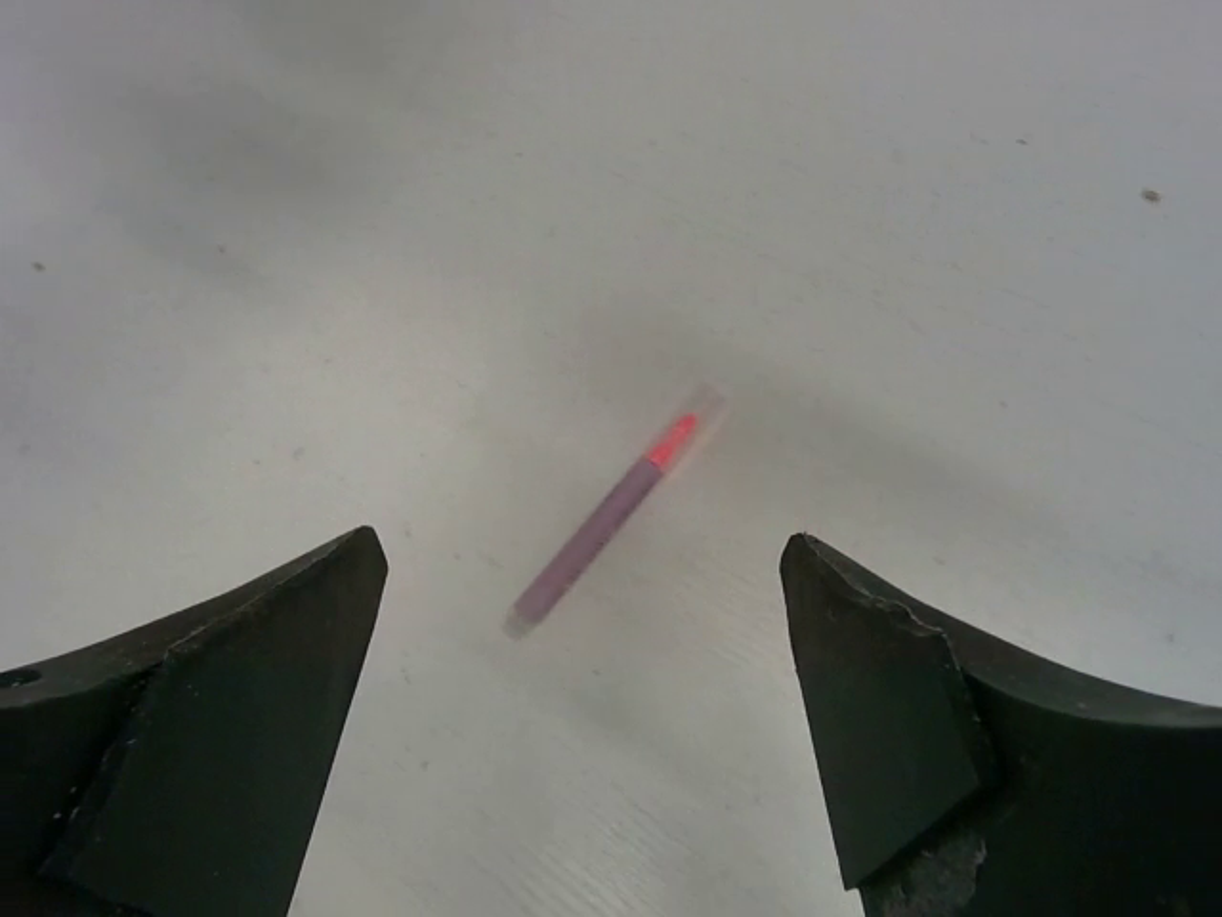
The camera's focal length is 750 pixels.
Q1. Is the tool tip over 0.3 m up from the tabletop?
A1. no

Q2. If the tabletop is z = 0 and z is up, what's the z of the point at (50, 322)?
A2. about 0.000 m

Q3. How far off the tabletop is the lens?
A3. about 0.283 m

